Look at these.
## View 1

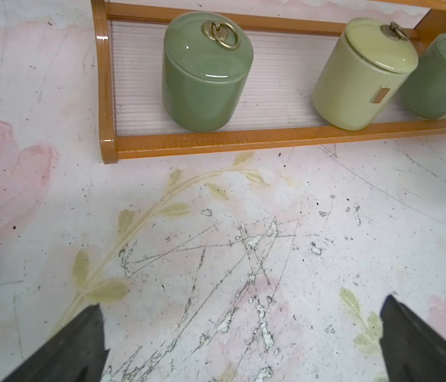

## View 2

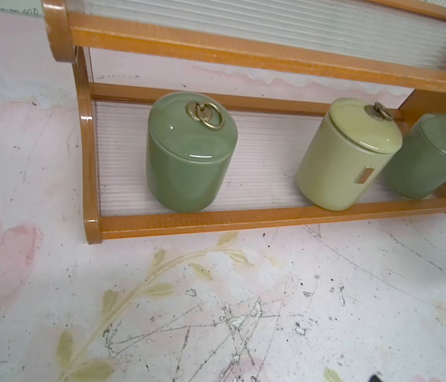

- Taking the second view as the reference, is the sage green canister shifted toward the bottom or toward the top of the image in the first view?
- Toward the top.
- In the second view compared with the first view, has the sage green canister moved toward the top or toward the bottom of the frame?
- Toward the bottom.
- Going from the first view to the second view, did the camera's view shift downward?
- No.
